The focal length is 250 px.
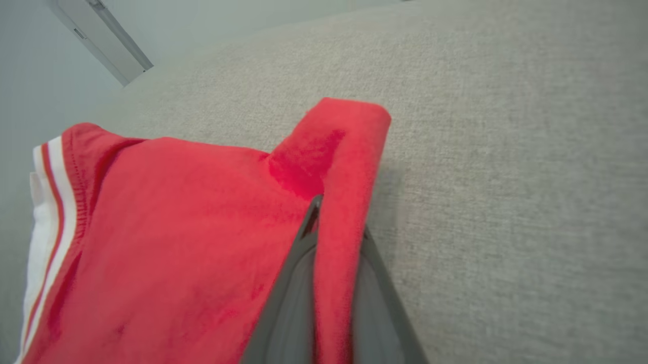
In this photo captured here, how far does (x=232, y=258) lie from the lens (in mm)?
101

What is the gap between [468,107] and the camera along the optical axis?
0.133 metres

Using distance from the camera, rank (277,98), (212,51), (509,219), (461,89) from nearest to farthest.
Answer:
(509,219) → (461,89) → (277,98) → (212,51)

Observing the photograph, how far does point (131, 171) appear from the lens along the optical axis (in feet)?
0.462

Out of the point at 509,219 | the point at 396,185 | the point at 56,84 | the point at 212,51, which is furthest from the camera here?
the point at 56,84

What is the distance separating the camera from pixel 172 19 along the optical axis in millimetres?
762

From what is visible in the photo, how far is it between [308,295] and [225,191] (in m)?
0.078

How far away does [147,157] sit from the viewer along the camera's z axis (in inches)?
5.62

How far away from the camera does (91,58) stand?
0.812 meters

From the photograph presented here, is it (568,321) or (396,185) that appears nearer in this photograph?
(568,321)

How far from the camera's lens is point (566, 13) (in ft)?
0.528

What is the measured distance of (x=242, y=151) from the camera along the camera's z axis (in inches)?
5.69

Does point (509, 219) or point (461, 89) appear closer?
point (509, 219)

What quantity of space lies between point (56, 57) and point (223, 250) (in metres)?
1.095

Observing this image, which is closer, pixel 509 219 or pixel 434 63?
pixel 509 219

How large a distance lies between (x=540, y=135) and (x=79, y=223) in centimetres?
24.6

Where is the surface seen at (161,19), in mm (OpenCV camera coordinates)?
(-526, -519, 777)

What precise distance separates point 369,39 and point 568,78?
15.0cm

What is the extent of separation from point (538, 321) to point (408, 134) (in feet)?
0.309

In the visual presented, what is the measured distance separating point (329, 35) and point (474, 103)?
18.2 centimetres

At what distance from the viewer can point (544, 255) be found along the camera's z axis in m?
0.085

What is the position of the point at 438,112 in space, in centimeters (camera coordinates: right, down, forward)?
(6.3, -3.8, 13.8)

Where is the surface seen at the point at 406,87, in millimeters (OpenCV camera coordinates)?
(53, -60, 160)
